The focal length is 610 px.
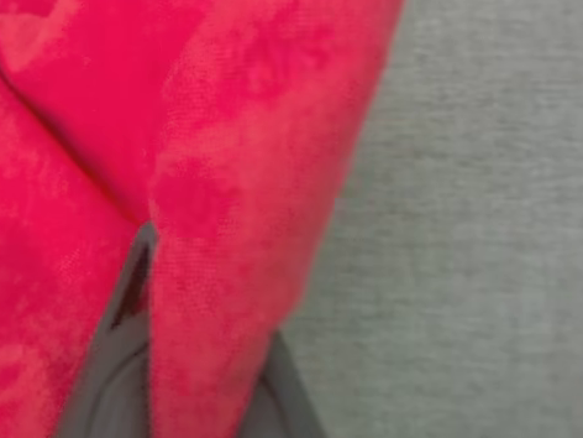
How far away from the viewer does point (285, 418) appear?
0.070 m

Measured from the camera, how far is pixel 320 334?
5.86 inches

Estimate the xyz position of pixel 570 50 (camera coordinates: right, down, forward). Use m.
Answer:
(0.064, -0.039, 0.153)

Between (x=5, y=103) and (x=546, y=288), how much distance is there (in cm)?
13.3

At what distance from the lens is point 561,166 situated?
153 millimetres

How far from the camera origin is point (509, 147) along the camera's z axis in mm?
152

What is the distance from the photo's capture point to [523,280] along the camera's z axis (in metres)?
0.152

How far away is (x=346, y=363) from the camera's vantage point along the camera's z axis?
0.491 ft

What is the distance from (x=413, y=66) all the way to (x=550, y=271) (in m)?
0.057

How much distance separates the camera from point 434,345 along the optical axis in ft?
0.495

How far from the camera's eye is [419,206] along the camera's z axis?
15.0 cm

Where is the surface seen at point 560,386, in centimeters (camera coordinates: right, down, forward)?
(6.0, 3.8, 15.3)

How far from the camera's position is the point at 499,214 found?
0.151m

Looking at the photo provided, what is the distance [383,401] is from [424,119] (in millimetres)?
67

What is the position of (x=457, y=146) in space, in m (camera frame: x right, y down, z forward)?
(0.038, -0.017, 0.151)
